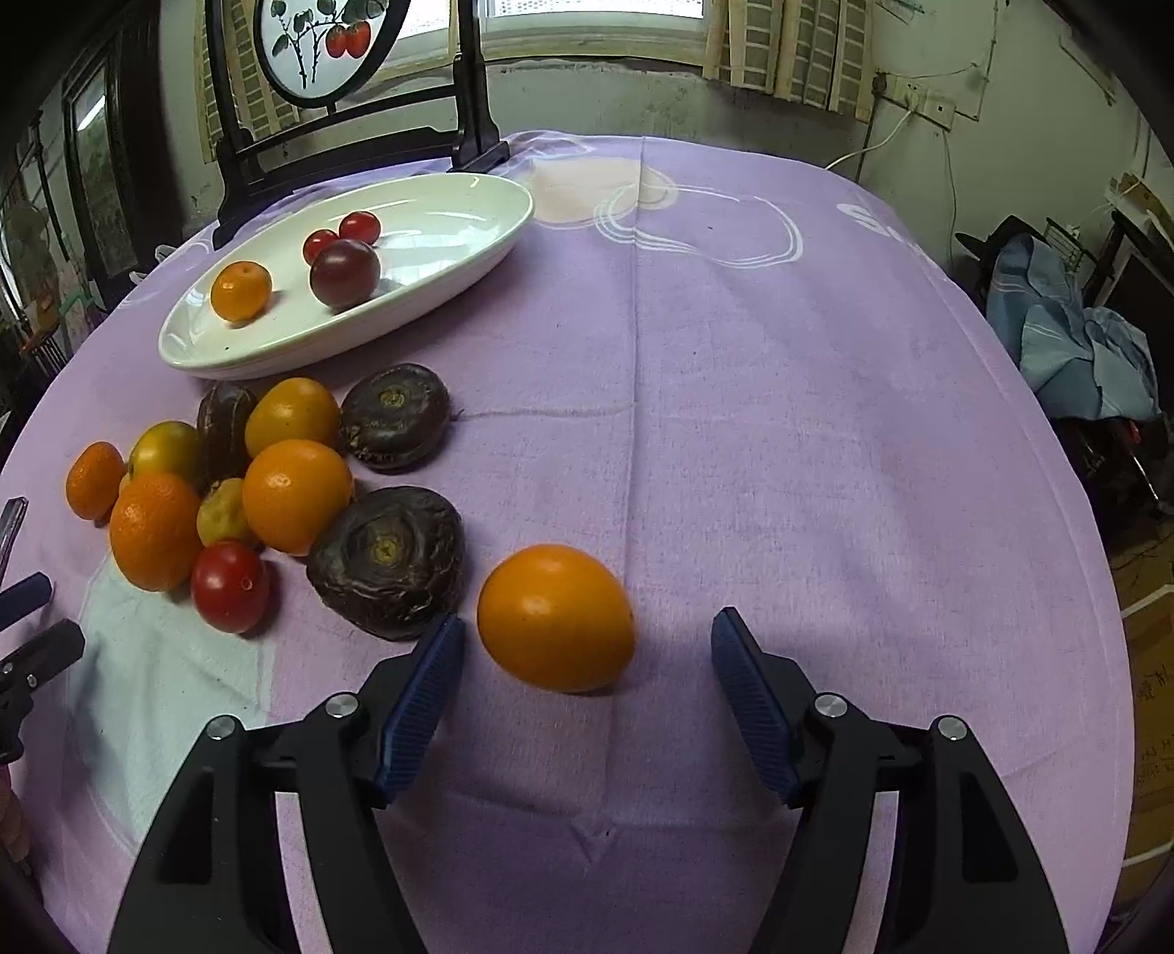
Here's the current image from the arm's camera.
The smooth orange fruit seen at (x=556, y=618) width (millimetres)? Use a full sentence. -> The smooth orange fruit seen at (x=556, y=618) has a width of 38 mm.
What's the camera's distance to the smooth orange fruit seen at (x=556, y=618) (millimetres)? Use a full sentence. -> The smooth orange fruit seen at (x=556, y=618) lies at roughly 96 mm from the camera.
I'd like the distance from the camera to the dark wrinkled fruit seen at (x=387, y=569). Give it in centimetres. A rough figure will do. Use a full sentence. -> The camera is separated from the dark wrinkled fruit seen at (x=387, y=569) by 11 cm.
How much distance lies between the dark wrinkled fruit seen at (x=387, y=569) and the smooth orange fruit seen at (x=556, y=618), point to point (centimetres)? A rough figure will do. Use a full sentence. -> Going straight from the dark wrinkled fruit seen at (x=387, y=569) to the smooth orange fruit seen at (x=556, y=618) covers 5 cm.
